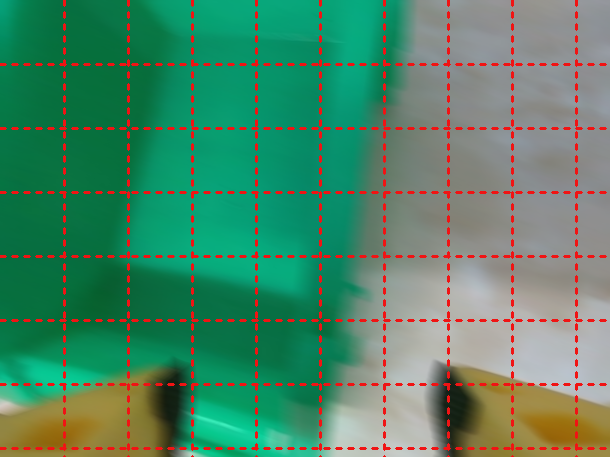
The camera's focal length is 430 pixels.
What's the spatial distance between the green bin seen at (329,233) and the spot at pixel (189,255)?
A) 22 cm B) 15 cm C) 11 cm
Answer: C
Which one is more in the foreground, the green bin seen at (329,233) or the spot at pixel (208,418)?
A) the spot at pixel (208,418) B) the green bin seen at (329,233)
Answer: B
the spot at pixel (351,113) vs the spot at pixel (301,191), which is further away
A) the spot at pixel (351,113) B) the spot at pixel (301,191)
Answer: B
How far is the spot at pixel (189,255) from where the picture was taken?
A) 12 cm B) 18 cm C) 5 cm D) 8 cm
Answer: B
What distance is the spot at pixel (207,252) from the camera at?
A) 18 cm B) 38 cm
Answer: A
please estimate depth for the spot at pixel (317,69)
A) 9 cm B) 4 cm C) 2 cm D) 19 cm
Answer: D
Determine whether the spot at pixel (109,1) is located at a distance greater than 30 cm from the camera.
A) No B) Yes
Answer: A
